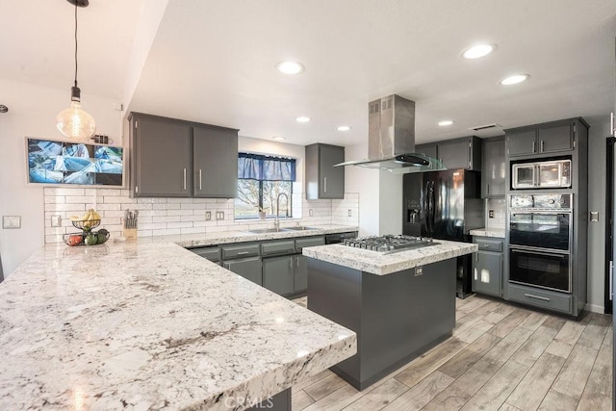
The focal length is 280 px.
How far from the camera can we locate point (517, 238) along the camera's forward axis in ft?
11.5

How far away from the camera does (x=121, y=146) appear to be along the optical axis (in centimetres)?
301

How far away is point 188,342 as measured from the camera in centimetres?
74

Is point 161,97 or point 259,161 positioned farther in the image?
point 259,161

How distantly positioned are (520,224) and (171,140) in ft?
13.7

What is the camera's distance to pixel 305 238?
3834 mm

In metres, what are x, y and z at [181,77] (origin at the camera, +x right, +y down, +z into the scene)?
(-0.92, -0.93, 2.06)

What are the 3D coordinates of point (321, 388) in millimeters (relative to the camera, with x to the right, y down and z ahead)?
(100, 1313, 2041)

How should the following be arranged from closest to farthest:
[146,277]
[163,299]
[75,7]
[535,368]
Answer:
1. [163,299]
2. [146,277]
3. [75,7]
4. [535,368]

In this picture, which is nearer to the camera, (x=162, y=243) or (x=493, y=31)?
(x=493, y=31)

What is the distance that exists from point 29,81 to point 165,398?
11.1ft

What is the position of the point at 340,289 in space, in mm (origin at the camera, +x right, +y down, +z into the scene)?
(243, 631, 2141)

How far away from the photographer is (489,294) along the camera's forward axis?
3791 millimetres

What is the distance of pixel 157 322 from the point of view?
34.2 inches

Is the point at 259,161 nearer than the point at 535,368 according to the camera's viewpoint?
No

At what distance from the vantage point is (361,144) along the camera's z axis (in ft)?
14.8

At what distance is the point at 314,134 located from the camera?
3.84 metres

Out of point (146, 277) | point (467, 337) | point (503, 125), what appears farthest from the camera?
point (503, 125)

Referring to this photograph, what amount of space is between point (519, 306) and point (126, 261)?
4.25 meters

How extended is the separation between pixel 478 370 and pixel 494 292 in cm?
188

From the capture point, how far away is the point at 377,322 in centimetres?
207

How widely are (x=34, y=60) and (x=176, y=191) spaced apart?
149cm

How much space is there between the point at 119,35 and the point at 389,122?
210cm
